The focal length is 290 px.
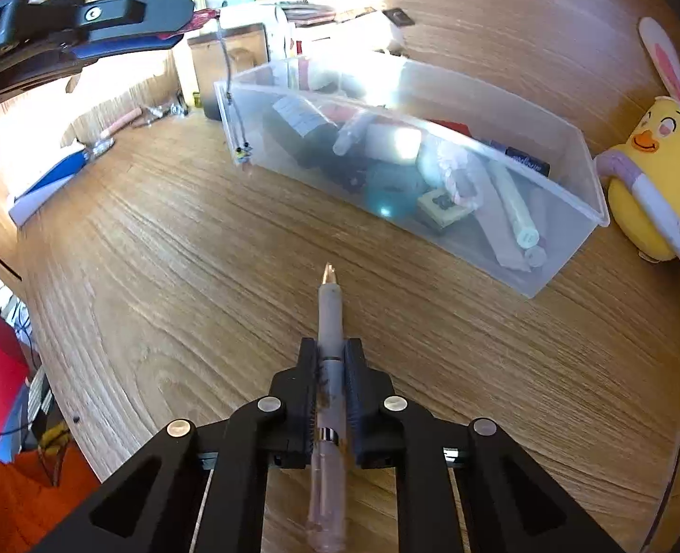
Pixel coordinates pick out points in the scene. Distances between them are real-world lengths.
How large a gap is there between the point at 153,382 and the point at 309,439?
0.326 ft

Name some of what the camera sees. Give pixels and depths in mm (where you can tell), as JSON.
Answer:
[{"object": "pale pen", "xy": [330, 308], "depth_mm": 134}, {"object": "wooden desk", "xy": [168, 265], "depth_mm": 162}, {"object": "bin", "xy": [582, 185]}]

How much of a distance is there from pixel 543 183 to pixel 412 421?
0.109 meters

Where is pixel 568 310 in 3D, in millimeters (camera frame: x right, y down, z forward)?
(148, 22, 144)

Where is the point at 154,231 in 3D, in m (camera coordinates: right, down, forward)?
(-0.136, -0.034, 0.182)

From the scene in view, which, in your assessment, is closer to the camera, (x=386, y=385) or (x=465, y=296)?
(x=386, y=385)

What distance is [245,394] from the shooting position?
119mm

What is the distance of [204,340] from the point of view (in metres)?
0.134

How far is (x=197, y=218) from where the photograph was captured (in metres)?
0.188

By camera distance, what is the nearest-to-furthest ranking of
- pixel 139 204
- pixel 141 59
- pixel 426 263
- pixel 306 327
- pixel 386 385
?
pixel 386 385 < pixel 306 327 < pixel 426 263 < pixel 139 204 < pixel 141 59

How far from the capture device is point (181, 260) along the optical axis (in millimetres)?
165

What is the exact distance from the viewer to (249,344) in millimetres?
134

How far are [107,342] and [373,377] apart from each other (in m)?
0.152

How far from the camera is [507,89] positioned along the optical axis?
0.265m

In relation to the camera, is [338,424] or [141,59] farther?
[141,59]

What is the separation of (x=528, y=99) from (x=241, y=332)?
0.399 metres

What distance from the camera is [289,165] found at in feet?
0.653

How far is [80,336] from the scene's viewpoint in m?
0.127
